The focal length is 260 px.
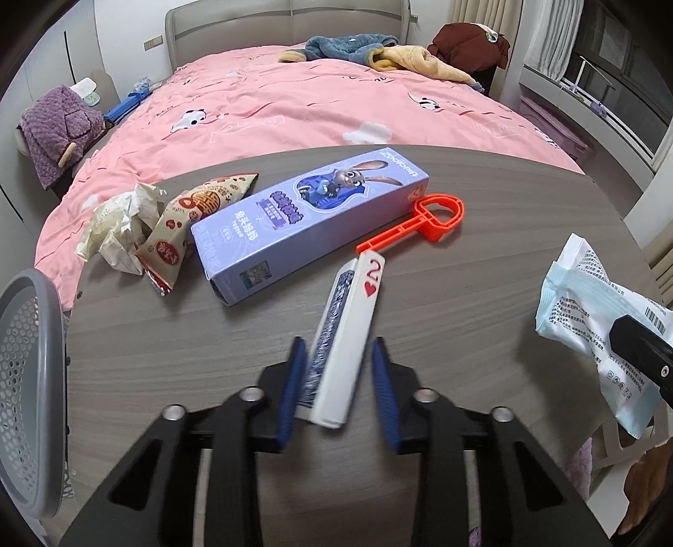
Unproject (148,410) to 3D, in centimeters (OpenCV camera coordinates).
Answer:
(-10.6, 6.9, 10.4)

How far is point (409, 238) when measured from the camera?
16.8 centimetres

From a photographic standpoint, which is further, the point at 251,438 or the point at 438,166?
the point at 438,166

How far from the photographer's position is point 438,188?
0.652 feet

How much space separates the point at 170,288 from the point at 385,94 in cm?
60.6

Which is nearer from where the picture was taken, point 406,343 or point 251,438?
point 251,438

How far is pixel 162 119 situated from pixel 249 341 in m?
0.727

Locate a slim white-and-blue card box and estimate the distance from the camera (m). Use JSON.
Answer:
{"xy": [349, 328], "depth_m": 0.118}

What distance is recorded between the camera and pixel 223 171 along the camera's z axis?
201mm

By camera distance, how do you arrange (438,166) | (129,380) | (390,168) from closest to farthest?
(129,380)
(390,168)
(438,166)

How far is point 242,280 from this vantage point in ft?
0.418

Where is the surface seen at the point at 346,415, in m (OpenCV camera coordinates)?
(0.004, 0.057, 0.106)

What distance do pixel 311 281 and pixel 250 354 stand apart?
54 mm

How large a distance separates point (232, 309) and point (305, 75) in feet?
2.591

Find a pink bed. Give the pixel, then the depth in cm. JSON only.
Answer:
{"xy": [337, 105], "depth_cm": 41.0}

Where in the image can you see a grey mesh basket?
(30,379)

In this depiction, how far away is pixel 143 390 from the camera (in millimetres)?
109

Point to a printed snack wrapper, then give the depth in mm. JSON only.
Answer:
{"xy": [189, 219], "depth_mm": 126}

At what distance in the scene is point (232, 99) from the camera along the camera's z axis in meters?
0.478

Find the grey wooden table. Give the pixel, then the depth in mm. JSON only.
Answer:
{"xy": [168, 358], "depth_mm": 121}

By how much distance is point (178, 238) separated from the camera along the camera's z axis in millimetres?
122

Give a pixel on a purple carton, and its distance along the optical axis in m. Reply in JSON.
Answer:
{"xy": [311, 219], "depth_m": 0.131}

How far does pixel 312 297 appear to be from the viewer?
5.67 inches
